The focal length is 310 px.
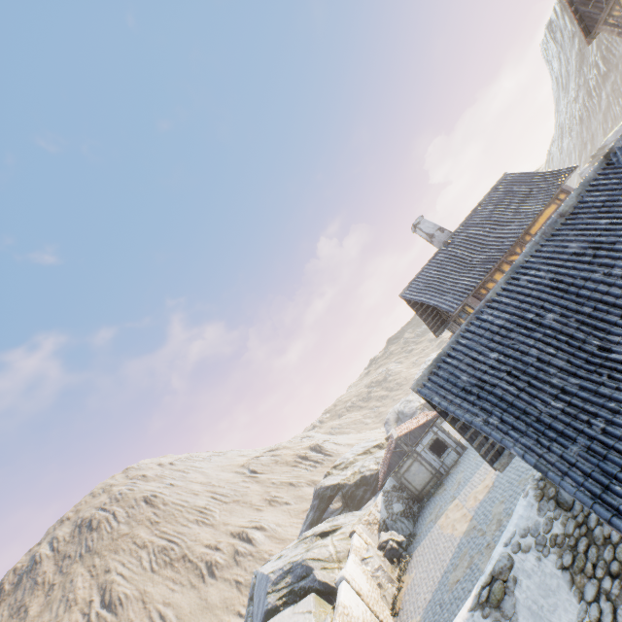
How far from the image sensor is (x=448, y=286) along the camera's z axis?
1639 cm

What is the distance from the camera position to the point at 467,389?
21.2 ft

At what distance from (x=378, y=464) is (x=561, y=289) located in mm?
35605

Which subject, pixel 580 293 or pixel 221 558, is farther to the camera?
pixel 221 558

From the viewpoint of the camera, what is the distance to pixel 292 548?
25.3m

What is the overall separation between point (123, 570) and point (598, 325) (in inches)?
2766

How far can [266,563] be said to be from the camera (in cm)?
2655

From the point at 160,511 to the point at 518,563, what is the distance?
7347 centimetres

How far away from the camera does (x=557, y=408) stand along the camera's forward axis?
5.31 m

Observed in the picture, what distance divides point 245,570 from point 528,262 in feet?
174

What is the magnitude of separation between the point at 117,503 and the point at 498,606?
85.7m

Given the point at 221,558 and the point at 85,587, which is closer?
the point at 221,558

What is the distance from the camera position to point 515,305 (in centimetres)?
699

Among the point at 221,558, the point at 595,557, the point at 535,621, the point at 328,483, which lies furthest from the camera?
the point at 221,558

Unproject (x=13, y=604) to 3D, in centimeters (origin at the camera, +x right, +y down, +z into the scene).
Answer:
(-5331, 5261, 5566)

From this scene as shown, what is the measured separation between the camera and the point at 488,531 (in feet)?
46.0

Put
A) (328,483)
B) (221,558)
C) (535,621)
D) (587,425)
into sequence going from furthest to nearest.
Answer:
1. (221,558)
2. (328,483)
3. (535,621)
4. (587,425)

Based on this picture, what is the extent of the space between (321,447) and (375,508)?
158 ft

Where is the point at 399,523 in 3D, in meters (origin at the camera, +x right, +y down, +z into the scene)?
(6.53, 15.59, 22.83)

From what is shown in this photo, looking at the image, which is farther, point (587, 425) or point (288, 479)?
point (288, 479)

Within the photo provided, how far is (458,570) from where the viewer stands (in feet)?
45.4

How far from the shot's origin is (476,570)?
12.7 metres

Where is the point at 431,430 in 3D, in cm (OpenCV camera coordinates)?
(1002, 994, 2595)
